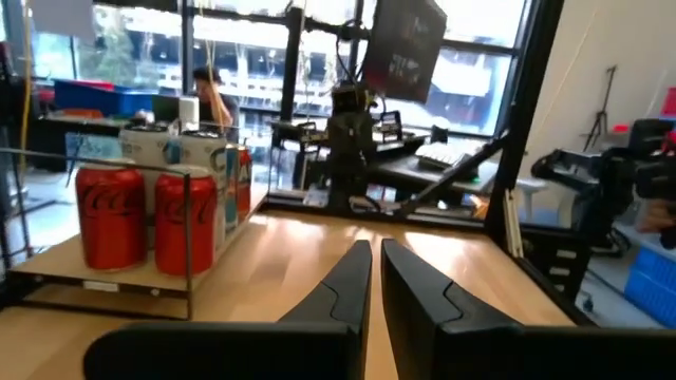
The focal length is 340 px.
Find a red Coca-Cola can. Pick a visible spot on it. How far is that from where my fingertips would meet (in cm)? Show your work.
Where the fingertips would meet: pixel (372, 253), depth ≈ 11.0 cm
Red Coca-Cola can: pixel (109, 185), depth ≈ 35.3 cm
Ahead = object depth − fingertip depth = 35.3 − 11.0 = 24.3 cm
Right of the fingertips ≈ -25.1 cm
Down from the fingertips ≈ -2.8 cm
Total distance = √(ahead² + right² + down²) = √(24.3² + (-25.1)² + (-2.8)²) = 35.0 cm
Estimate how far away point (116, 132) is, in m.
1.984
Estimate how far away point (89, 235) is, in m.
0.365
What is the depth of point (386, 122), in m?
0.621
